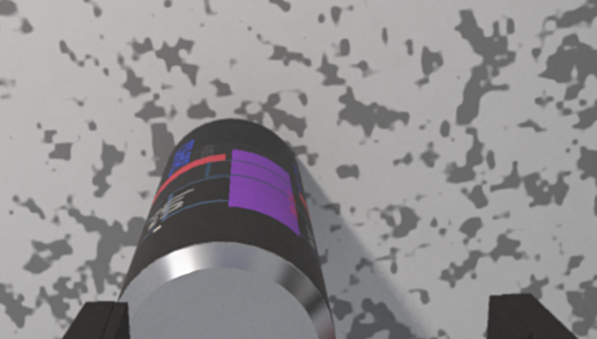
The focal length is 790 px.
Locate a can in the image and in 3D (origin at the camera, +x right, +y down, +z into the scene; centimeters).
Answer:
(226,287), at (-1.6, 2.6, 17.3)

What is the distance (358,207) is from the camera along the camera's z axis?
0.312 meters

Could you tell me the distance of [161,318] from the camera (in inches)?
6.85

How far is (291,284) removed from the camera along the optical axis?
0.574 feet

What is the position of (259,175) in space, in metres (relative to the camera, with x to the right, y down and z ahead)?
(-0.012, 0.002, 0.230)

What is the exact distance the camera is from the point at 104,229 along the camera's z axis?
0.308 metres

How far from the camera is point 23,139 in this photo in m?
0.296

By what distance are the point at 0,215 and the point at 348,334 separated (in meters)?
0.149

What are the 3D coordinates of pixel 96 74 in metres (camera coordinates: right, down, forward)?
(-0.076, -0.036, 0.291)

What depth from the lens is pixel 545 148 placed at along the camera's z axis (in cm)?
31.0

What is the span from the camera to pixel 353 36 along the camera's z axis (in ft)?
0.961

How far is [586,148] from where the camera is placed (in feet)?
1.021
